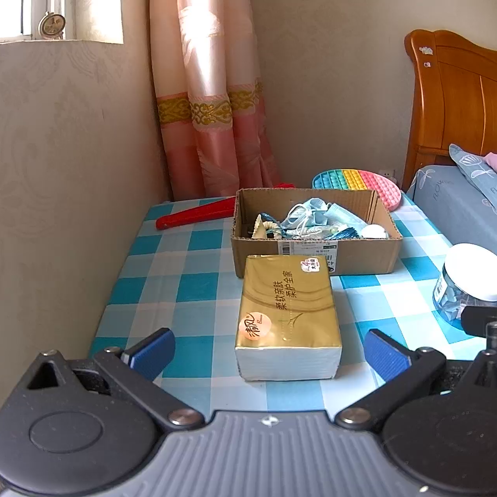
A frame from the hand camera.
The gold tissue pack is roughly 3.6 inches across.
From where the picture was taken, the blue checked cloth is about 15.7 inches away.
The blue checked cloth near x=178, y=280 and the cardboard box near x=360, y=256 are 9.9 inches apart.
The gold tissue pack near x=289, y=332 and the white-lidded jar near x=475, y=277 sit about 9.0 inches from each other.
